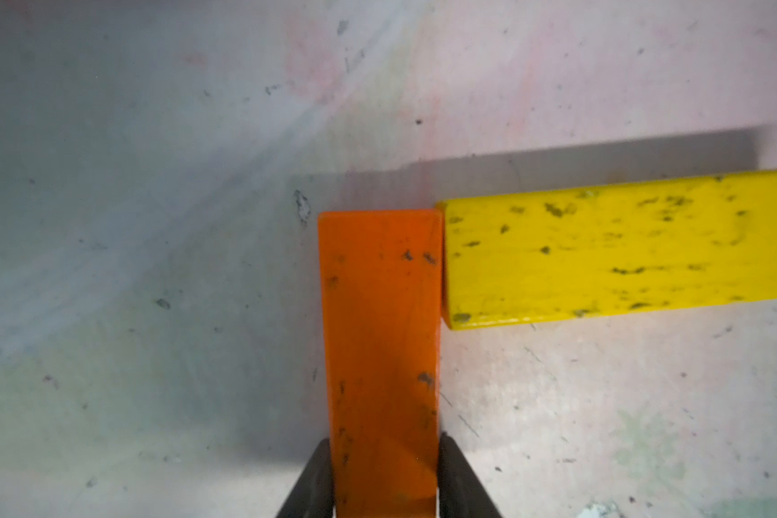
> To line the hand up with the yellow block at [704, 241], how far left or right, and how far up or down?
7.3 cm right / 6.2 cm up
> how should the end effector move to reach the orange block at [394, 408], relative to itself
0.2 cm right / 2.5 cm up / 0.9 cm back
